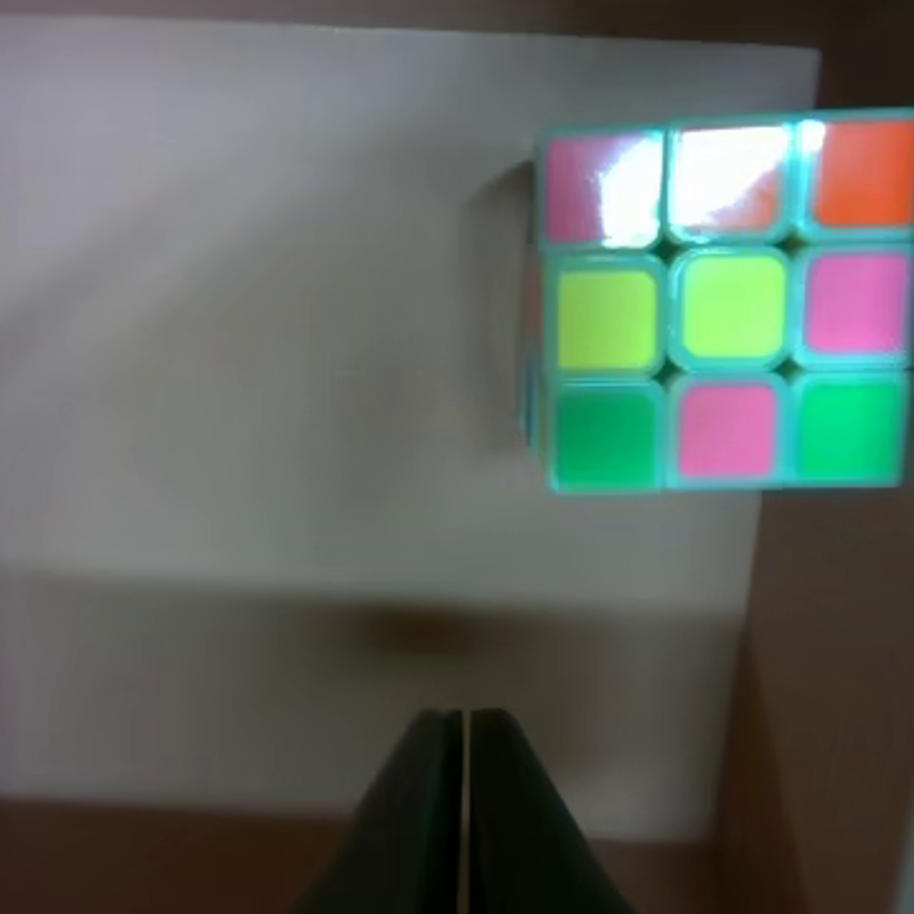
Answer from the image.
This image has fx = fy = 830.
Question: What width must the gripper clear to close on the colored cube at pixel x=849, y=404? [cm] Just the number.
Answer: 1.8

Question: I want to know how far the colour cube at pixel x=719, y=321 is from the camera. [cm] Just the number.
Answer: 12.5

